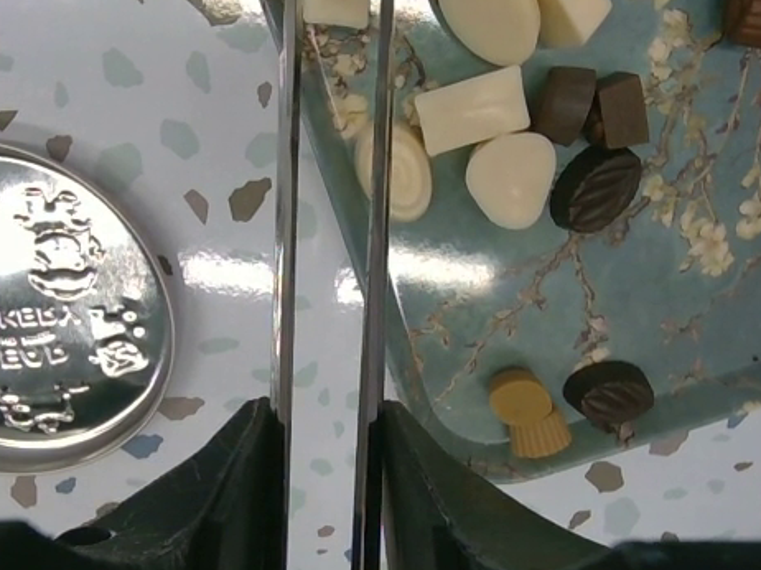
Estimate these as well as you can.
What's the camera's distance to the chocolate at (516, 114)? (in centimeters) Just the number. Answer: 21.9
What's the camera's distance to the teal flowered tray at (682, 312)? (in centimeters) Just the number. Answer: 27.1
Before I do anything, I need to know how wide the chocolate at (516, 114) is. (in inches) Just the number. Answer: 0.8
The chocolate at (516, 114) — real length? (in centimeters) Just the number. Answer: 3.6
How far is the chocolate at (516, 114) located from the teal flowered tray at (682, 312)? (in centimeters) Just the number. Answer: 11.9
